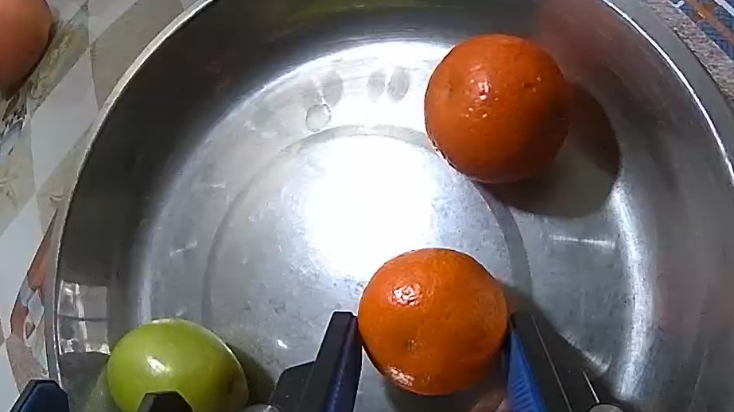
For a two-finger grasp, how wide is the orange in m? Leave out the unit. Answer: 0.04
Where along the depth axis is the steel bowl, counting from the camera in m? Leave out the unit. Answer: 0.12
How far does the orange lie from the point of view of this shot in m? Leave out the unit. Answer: 0.11
